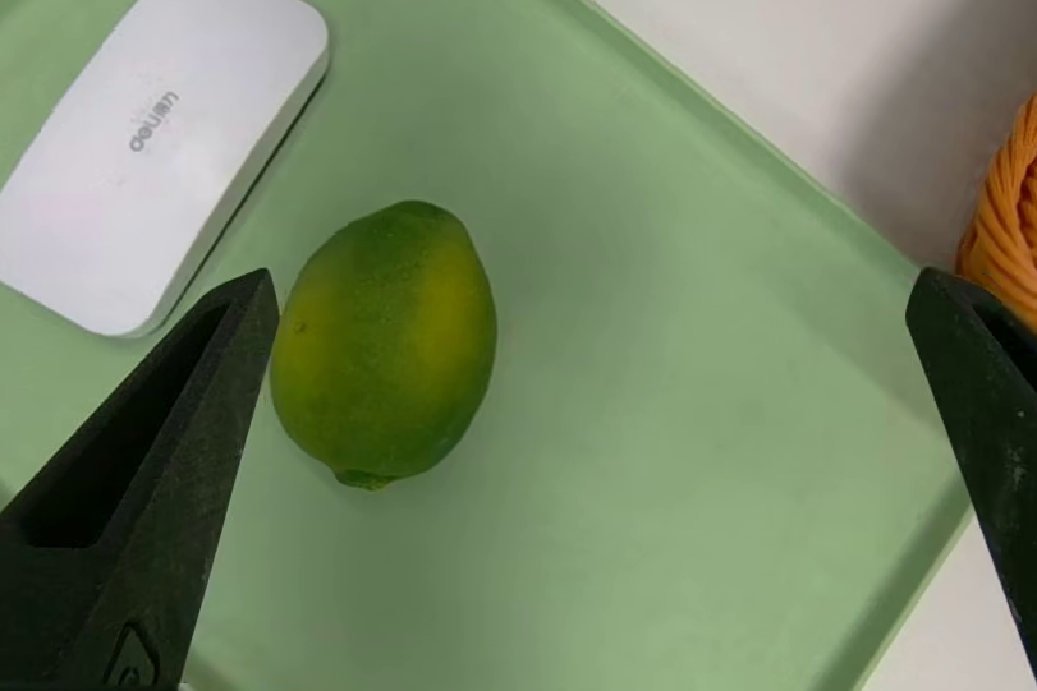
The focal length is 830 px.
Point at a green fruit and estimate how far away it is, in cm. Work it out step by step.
Location: (384, 349)
Edges: (348, 484), (425, 203)
Size in pixels = √((425 − 348)² + (484 − 203)²) = 291 px
Physical size ≈ 8.5 cm
Depth = focal length × physical size ÷ size in pixels = 830 × 8.5 ÷ 291 = 24.2 cm
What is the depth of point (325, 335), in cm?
22.4
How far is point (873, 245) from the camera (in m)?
0.30
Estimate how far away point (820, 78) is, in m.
0.33
